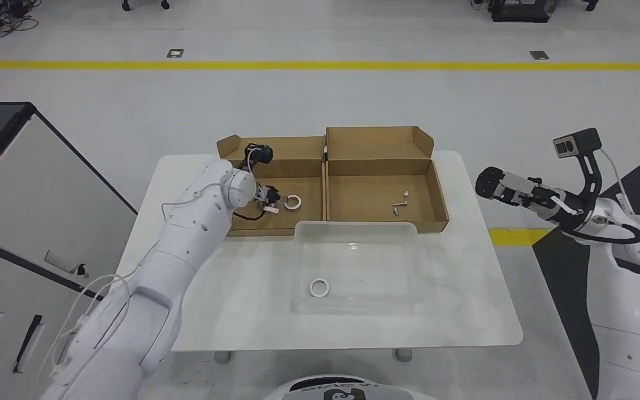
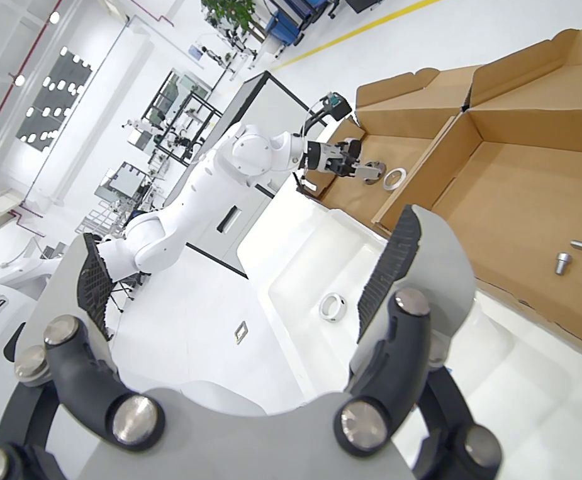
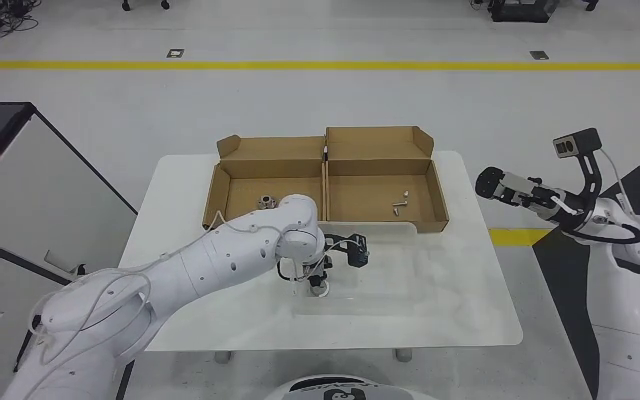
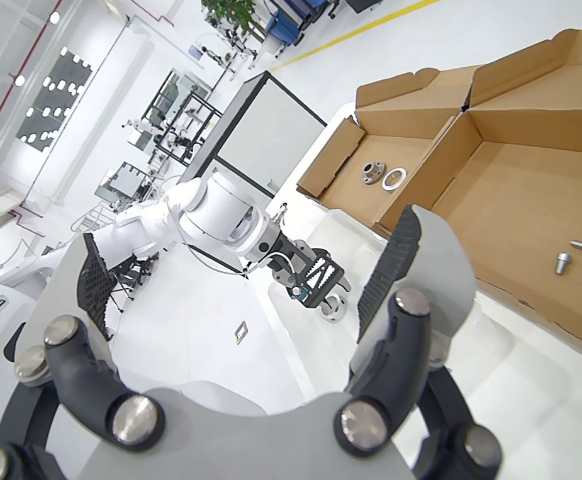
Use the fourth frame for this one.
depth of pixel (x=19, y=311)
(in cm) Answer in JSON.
{"answer_cm": 37.4}
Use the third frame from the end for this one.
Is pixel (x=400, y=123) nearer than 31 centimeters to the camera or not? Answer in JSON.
{"answer": false}
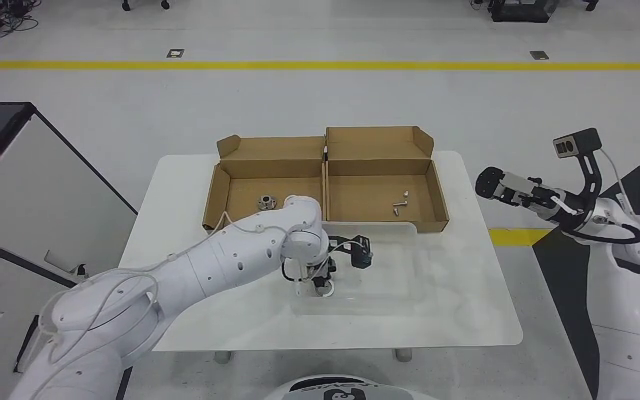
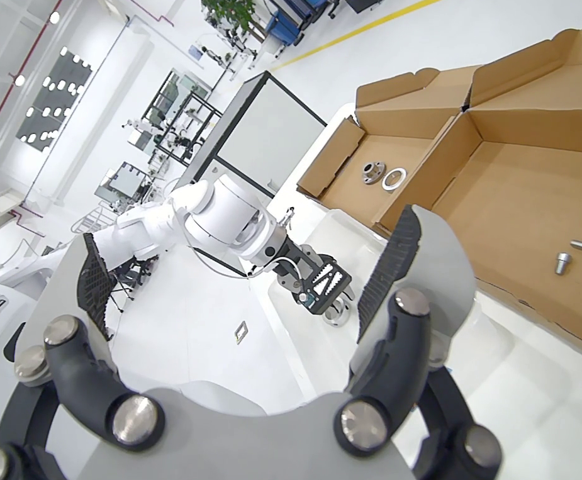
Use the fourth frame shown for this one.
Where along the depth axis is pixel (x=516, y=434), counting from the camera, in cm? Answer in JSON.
{"answer_cm": 30.1}
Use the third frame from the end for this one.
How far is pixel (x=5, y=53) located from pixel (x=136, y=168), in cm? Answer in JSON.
{"answer_cm": 254.9}
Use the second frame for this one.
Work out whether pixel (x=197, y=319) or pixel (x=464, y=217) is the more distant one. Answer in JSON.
{"answer": "pixel (x=197, y=319)"}
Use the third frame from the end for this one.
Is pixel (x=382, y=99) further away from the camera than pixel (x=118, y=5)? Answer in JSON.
{"answer": false}
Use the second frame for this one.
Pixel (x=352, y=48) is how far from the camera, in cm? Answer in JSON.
{"answer_cm": 329.1}
